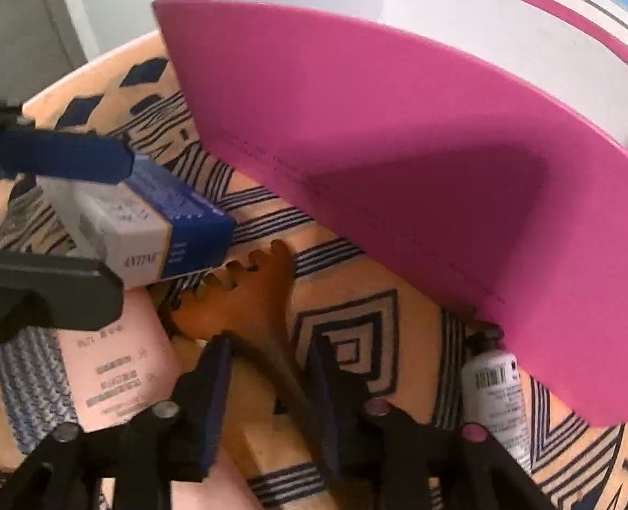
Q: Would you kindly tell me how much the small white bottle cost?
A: I'm sorry, but I can't tell what the bottle cost from the photo.
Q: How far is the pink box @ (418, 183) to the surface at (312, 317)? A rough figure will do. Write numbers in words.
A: seven centimetres
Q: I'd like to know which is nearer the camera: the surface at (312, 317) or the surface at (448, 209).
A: the surface at (448, 209)
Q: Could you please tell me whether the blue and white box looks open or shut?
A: It looks shut.
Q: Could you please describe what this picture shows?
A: A gripper's dark fingers are around a brown, fork-like tool with a toothed end, over a patterned orange and dark blue surface that also holds a blue and white box, a pale pink packet, a small white bottle and a large magenta panel.
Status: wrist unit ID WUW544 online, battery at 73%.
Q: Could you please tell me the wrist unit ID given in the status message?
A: The wrist unit ID is WUW544.
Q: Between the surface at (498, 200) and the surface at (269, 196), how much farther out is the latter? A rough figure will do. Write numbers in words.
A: nine centimetres
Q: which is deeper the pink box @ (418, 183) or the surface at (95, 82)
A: the surface at (95, 82)
